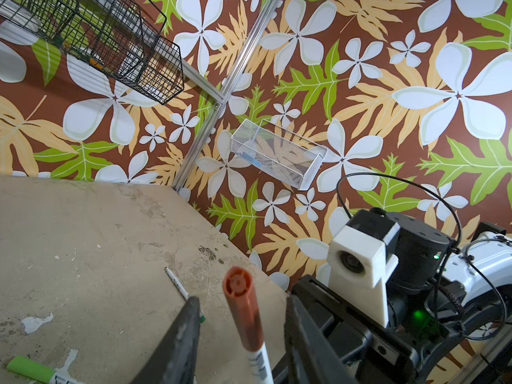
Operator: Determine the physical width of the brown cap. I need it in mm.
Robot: About 11 mm, judging by the image.
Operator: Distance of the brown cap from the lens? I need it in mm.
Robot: It's roughly 84 mm from the lens.
